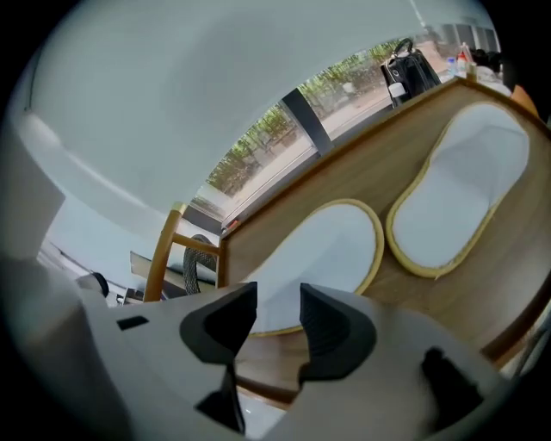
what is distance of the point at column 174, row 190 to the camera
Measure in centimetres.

about 56.7 cm

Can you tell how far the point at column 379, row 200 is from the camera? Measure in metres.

about 0.119 m

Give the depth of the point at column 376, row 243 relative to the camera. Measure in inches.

about 4.0 in

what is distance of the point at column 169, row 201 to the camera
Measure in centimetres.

about 60.6 cm

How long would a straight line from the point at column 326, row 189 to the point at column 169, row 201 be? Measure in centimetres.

about 81.7 cm

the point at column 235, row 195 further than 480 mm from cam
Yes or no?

yes

